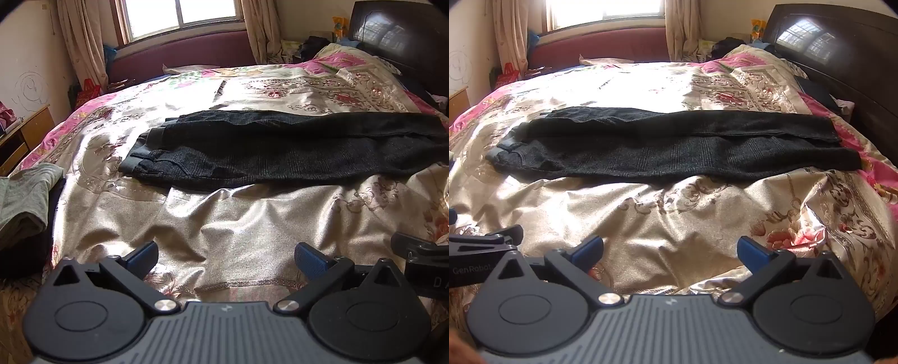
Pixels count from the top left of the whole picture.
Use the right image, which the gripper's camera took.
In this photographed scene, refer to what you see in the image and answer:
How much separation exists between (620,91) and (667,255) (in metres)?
0.625

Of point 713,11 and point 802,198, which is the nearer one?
point 802,198

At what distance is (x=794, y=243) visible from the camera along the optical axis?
22.8 centimetres

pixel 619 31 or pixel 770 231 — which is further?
pixel 619 31

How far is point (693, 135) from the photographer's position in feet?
1.332

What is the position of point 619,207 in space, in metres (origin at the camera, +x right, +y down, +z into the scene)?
(-0.066, 0.025, 0.260)

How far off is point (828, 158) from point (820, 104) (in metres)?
0.320

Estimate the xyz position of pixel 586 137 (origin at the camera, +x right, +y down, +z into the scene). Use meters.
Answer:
(-0.171, -0.101, 0.389)

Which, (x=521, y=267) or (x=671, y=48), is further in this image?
(x=671, y=48)

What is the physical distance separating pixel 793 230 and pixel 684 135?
269 mm

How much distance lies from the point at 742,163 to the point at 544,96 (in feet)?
2.498

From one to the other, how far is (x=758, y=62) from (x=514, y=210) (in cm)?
100.3

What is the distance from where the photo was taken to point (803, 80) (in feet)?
2.205

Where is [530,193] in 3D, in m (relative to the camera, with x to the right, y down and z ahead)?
(-0.217, 0.010, 0.271)

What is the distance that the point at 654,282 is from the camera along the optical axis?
199mm

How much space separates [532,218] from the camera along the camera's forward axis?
0.224m

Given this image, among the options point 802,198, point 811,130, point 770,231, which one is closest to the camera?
point 770,231

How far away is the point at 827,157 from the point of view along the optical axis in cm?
34.4

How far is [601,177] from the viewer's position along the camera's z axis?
1.029 feet

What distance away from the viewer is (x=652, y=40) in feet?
5.767

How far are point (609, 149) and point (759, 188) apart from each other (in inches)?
10.61

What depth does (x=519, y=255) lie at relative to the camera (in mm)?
68

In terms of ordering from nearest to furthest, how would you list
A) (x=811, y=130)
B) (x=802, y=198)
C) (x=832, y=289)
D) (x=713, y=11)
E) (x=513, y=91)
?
(x=832, y=289) < (x=802, y=198) < (x=811, y=130) < (x=513, y=91) < (x=713, y=11)
